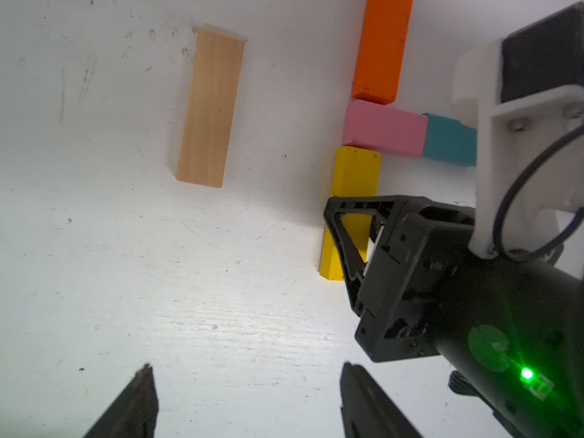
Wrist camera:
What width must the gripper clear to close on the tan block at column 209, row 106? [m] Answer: 0.028 m.
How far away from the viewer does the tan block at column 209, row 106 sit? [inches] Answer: 7.6 in.
